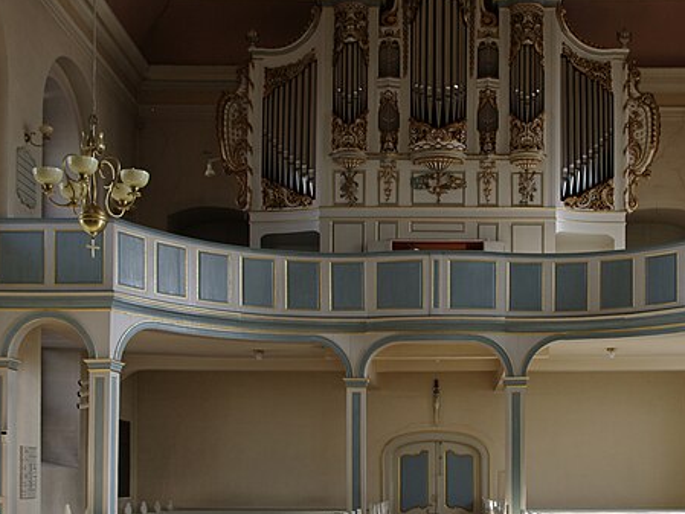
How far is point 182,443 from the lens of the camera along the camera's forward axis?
25664 millimetres

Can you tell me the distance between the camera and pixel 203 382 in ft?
84.6

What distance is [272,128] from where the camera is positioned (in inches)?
893

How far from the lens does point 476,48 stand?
72.7ft

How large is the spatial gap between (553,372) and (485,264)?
5691mm

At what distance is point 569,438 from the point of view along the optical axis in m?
25.5

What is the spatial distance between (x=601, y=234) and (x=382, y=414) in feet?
19.3

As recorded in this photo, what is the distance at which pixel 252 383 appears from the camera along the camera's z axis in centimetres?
2577

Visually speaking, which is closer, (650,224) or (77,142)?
(77,142)

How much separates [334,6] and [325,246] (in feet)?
12.6

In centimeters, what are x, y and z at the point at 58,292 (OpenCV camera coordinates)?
(-350, 43, 1791)

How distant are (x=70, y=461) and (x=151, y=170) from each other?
547 cm

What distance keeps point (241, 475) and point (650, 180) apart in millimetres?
8957

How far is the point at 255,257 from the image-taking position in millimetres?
20312

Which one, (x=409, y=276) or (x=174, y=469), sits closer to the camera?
(x=409, y=276)

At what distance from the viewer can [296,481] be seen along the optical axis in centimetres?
2559

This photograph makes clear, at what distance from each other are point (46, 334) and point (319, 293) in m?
4.27

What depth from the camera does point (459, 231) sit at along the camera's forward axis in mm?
22173

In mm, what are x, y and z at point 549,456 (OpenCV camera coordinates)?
(3724, 3593, 25433)

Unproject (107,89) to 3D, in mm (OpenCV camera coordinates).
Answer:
(-3832, -2747, 23601)
